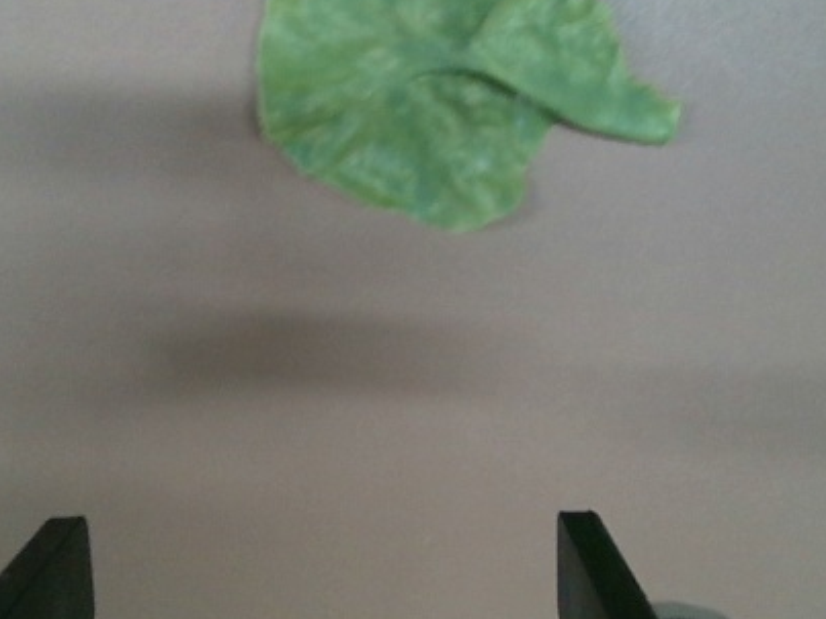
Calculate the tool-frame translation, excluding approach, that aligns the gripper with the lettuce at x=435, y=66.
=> 3.2cm right and 10.5cm up
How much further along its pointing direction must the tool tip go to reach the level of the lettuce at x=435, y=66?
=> 12.5cm
